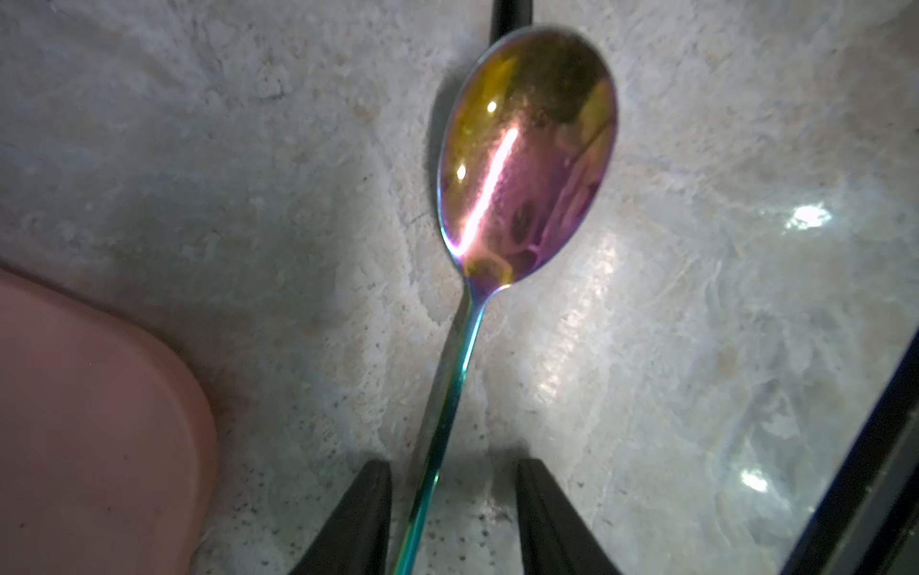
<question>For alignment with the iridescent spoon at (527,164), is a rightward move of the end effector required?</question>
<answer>yes</answer>
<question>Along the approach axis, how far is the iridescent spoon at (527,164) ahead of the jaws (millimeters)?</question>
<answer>25 millimeters</answer>
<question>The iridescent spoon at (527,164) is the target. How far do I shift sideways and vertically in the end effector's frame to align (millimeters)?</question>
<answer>18 millimeters to the right, then 78 millimeters up</answer>
